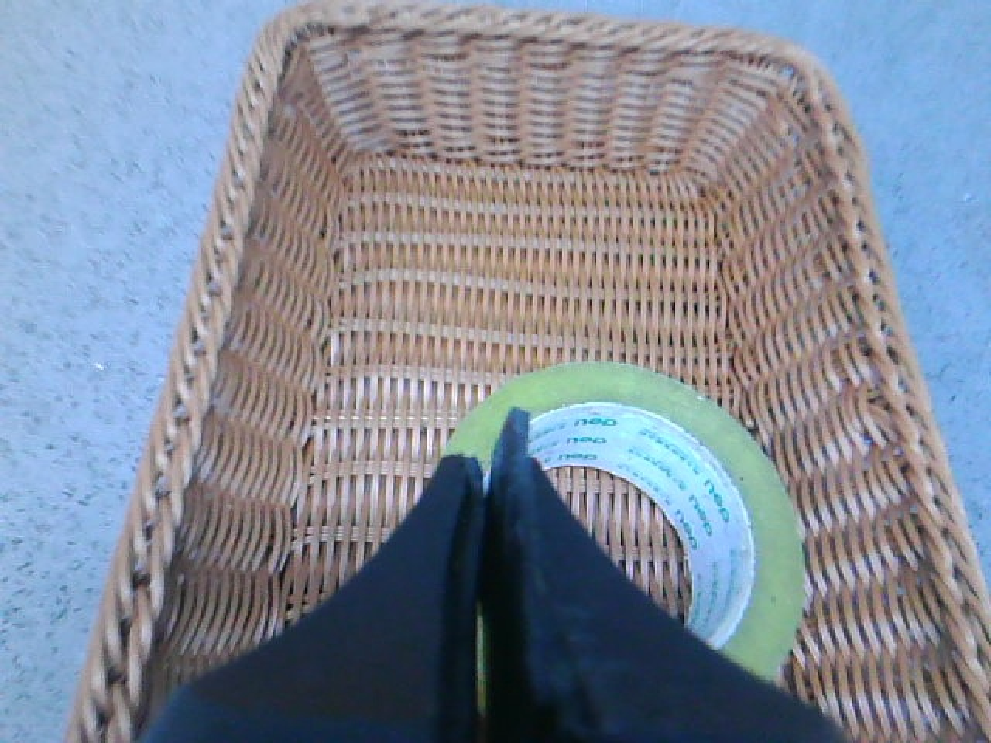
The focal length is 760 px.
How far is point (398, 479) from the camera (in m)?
0.277
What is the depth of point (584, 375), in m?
0.243
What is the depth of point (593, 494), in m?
0.280
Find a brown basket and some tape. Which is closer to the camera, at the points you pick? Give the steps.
Brown basket: pixel (469, 197), depth: about 34.6 cm
Tape: pixel (627, 421), depth: about 24.3 cm
Comparison: 24.3 < 34.6
Closer: tape
